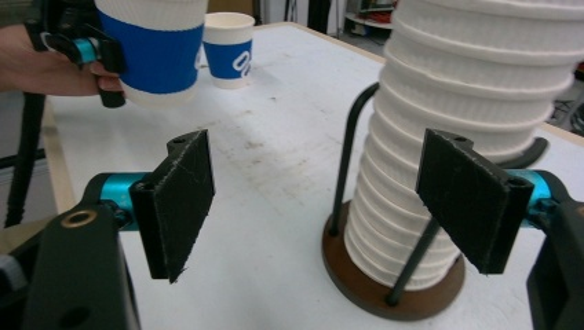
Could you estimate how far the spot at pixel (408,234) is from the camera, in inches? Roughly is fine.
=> roughly 7 inches
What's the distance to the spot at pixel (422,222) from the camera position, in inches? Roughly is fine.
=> roughly 6 inches
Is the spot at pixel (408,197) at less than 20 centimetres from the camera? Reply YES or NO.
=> YES
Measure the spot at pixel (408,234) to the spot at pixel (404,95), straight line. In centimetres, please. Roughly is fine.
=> roughly 8 centimetres
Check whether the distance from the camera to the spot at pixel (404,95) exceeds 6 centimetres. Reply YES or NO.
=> YES
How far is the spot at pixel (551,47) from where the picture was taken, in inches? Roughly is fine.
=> roughly 4 inches
